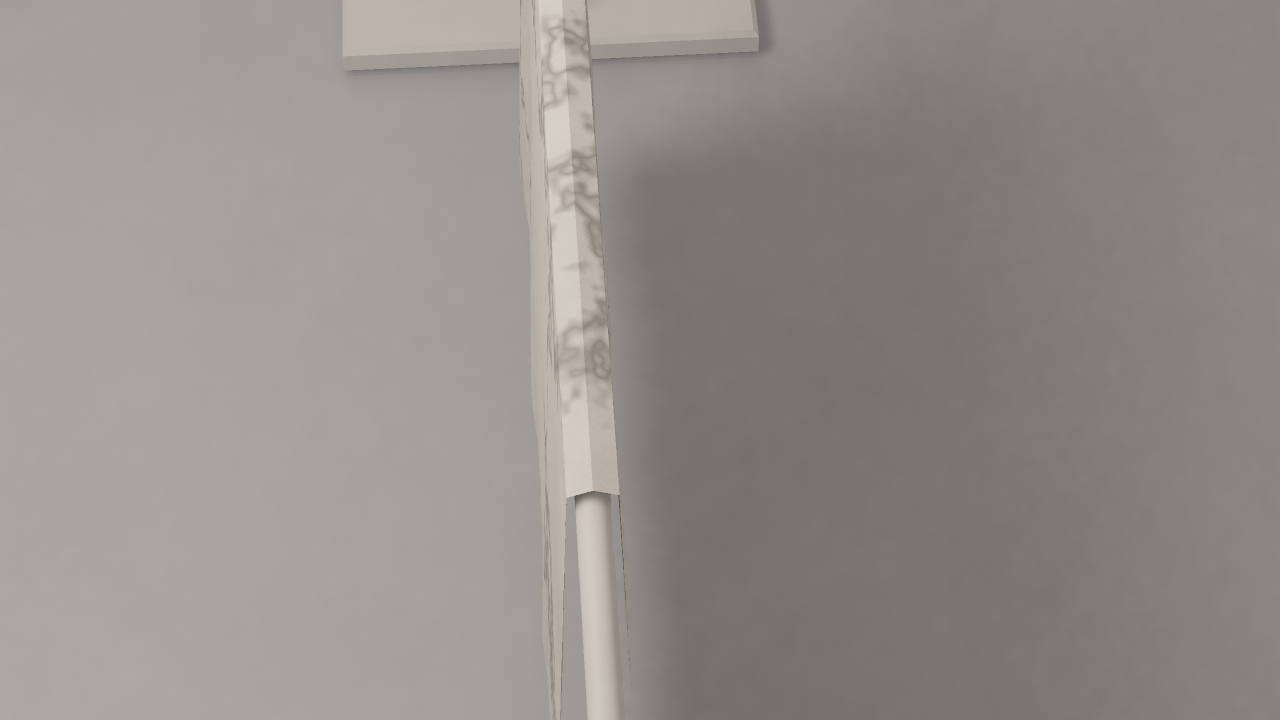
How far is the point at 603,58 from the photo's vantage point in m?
1.096

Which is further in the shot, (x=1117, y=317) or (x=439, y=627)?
(x=1117, y=317)

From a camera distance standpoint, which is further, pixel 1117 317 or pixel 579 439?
pixel 1117 317

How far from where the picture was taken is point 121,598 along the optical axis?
0.952 meters

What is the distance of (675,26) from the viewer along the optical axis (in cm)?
109.2

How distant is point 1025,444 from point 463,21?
10.96 inches

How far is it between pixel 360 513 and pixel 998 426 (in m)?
0.224

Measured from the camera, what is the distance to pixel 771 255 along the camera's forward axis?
104.0 cm

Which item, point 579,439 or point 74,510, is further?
point 74,510

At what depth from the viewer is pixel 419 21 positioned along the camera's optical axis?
1094 millimetres

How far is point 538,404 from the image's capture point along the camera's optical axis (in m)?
0.892

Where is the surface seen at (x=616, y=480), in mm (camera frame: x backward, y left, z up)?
(-677, 6, -29)

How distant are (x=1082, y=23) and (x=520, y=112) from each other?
0.263 meters

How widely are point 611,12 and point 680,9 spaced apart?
2.7 centimetres

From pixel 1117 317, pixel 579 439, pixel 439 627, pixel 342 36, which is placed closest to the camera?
pixel 579 439

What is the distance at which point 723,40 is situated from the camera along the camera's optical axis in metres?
1.092

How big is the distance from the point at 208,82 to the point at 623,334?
0.660 ft

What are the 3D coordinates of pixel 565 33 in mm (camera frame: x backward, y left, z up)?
(-761, 20, 88)

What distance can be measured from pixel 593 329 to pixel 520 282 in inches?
13.08

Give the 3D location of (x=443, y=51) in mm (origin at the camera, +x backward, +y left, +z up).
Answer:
(-1087, 75, 118)

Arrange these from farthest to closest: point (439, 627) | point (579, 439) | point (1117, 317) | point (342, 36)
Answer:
point (342, 36), point (1117, 317), point (439, 627), point (579, 439)

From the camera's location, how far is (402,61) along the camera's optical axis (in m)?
1.090

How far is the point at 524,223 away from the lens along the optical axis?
3.443 feet
